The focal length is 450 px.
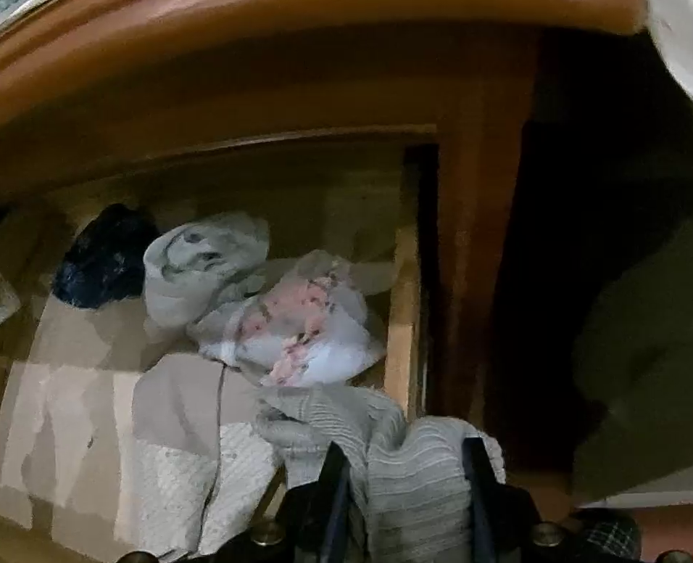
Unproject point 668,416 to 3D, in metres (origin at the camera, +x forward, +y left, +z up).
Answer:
(0.173, -0.160, -0.065)

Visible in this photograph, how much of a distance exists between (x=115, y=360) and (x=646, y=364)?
0.35 m

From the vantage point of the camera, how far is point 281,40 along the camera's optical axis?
0.11 metres

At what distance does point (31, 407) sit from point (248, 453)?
0.23 meters

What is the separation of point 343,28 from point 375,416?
111mm

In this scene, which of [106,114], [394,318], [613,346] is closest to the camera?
[106,114]

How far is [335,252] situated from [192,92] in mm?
179

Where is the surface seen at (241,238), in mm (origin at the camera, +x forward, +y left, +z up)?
(247, 59, 25)

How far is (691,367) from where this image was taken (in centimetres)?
15.5

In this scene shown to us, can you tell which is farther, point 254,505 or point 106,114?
point 254,505

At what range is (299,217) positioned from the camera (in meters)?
0.32

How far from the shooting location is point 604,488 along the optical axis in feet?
0.83

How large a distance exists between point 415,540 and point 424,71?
12.6 cm

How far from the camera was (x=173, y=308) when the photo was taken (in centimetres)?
23.4

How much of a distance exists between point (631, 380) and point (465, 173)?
0.579ft

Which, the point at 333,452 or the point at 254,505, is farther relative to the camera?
the point at 254,505

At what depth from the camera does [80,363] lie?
299mm

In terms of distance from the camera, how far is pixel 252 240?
0.25m

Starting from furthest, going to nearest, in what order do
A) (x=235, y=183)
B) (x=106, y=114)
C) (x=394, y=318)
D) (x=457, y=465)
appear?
(x=235, y=183) → (x=394, y=318) → (x=106, y=114) → (x=457, y=465)

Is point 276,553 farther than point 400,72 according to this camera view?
No

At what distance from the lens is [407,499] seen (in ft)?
0.33

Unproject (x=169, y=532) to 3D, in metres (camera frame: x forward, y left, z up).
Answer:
(0.185, 0.093, -0.120)

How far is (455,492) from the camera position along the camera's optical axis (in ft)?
0.32
